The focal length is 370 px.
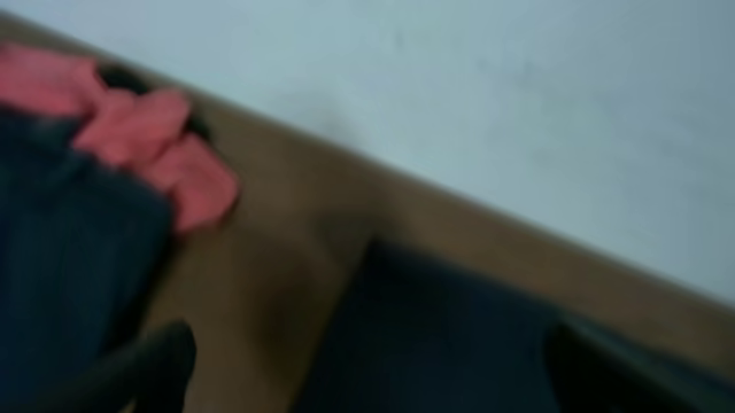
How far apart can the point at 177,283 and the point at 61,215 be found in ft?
0.274

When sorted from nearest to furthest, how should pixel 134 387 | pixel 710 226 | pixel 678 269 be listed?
1. pixel 134 387
2. pixel 710 226
3. pixel 678 269

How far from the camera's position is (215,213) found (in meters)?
0.293

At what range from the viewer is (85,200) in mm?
228

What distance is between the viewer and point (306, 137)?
38.3 cm

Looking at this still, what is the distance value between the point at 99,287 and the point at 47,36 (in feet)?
0.982

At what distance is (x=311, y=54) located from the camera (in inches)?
12.28

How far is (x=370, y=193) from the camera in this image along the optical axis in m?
0.367

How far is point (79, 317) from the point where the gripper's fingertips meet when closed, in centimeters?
20.0

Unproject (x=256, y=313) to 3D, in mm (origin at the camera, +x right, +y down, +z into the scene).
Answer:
(-84, 79, 274)

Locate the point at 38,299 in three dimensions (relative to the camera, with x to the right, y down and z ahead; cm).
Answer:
(-18.3, 5.1, 20.3)

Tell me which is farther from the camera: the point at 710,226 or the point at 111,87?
the point at 710,226

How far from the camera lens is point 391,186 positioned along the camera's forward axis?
14.97 inches

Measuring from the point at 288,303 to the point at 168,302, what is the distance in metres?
0.084

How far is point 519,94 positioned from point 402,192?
143 mm

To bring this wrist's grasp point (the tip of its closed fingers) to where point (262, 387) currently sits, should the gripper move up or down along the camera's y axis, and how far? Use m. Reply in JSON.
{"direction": "down", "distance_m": 0.087}

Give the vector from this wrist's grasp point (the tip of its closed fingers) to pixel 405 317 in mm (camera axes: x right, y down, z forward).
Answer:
(30, 56, 210)

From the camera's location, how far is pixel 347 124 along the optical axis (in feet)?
1.174

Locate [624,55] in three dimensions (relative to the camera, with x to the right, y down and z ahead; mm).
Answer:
(174, -104, 254)

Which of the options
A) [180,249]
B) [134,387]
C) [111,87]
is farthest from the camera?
[111,87]

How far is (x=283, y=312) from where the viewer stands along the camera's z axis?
0.919ft

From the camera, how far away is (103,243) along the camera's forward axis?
22.5 cm

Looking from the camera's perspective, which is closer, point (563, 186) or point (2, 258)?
point (2, 258)

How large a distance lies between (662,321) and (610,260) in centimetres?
7.5

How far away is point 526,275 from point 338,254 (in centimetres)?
18.8

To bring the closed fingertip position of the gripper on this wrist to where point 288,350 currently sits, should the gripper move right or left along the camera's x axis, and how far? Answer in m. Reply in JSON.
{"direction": "left", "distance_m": 0.057}

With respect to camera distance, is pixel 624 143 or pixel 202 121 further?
pixel 202 121
